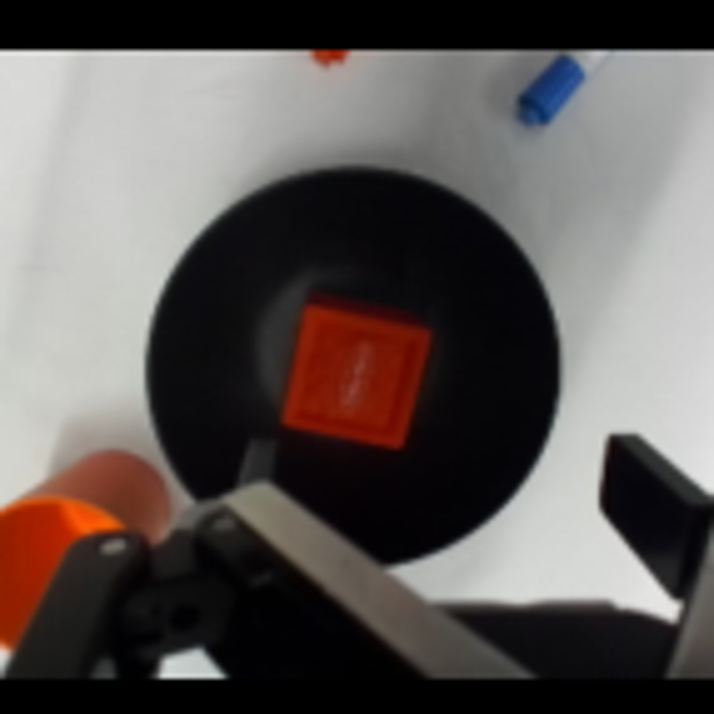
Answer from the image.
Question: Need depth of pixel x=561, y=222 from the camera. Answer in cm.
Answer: 31.2

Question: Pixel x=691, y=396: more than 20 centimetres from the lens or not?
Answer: Yes

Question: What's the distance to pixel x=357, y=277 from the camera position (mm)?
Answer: 303

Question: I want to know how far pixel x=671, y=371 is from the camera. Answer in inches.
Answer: 13.1

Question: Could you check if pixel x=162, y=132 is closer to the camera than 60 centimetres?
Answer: Yes

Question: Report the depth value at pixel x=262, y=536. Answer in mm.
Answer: 97

